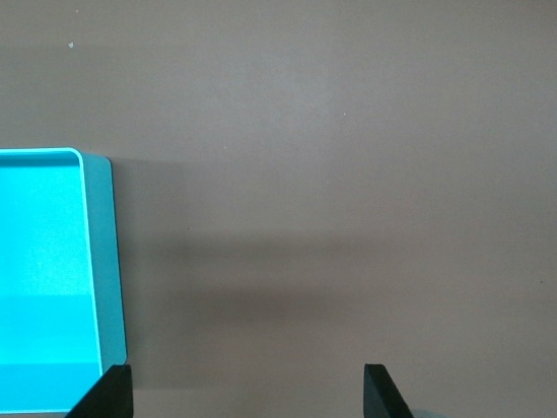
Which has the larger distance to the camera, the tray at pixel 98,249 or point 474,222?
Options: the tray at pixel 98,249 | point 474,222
point 474,222
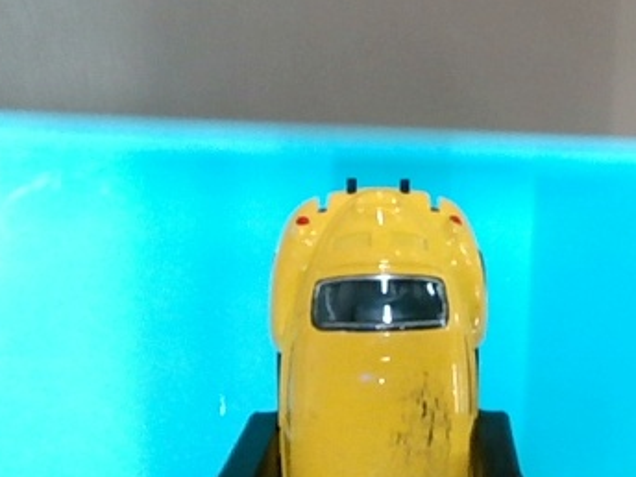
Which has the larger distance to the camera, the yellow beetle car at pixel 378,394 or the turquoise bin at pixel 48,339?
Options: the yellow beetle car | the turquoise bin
the turquoise bin
